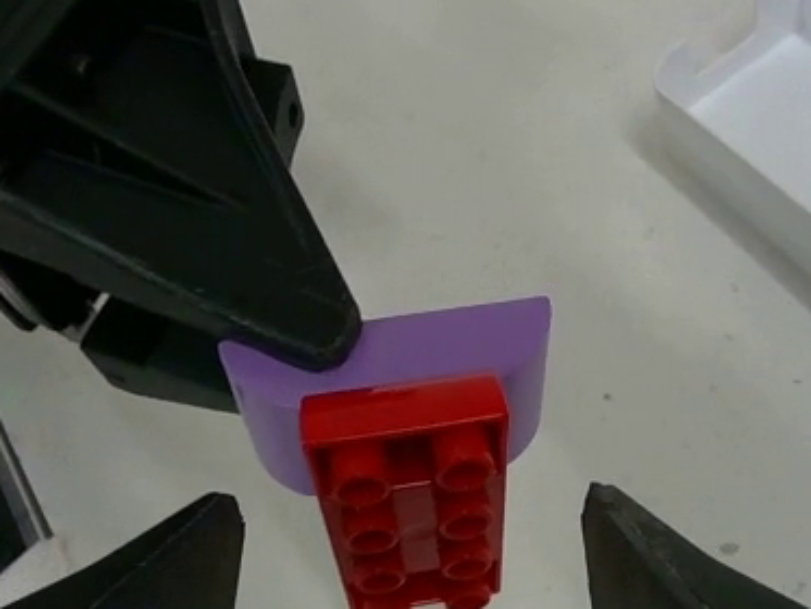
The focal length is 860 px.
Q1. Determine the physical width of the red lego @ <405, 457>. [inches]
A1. Around 1.2 in across.

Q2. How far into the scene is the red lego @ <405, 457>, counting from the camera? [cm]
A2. About 14.4 cm.

